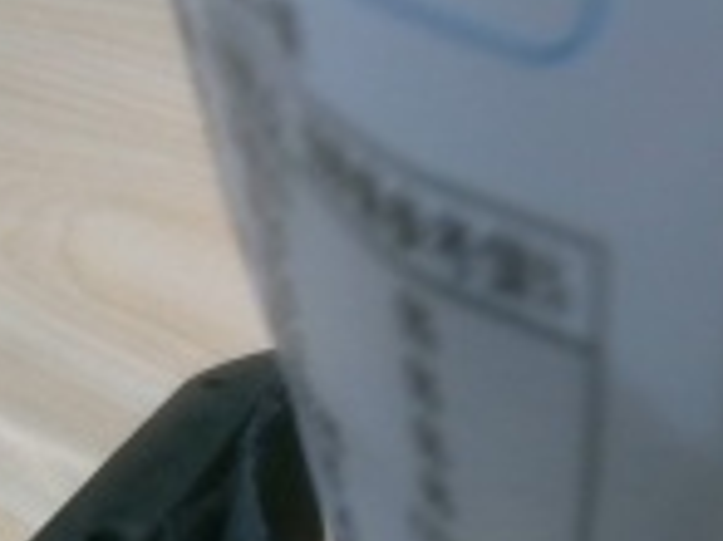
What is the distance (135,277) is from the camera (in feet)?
0.81

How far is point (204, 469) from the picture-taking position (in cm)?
7.9

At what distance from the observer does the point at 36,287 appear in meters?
0.25

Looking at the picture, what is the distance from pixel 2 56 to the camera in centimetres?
36.1

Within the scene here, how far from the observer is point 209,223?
26.2cm

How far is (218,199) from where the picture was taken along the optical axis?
26.9 cm

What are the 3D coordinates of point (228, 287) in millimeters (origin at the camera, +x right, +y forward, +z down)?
(-27, 238, 4)

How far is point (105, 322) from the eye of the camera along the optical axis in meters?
0.24

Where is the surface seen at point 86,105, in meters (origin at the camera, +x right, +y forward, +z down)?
(-0.074, 0.323, -0.045)

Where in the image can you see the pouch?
(710, 248)

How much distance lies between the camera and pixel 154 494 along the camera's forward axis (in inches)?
2.97
